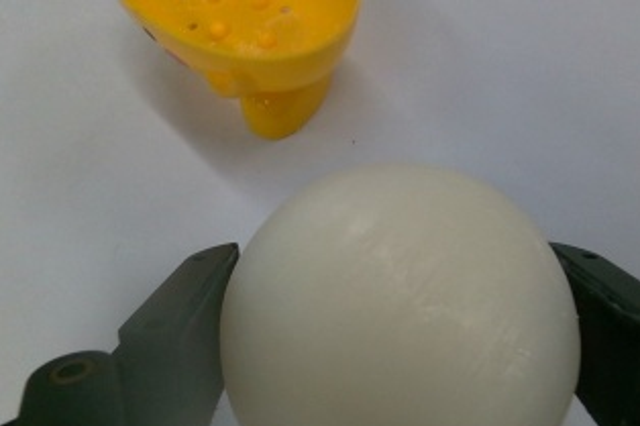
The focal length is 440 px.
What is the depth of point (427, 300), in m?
0.067
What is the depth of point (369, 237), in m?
0.070
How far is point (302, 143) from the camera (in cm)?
18.3
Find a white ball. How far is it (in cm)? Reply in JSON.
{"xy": [400, 327], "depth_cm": 6.6}
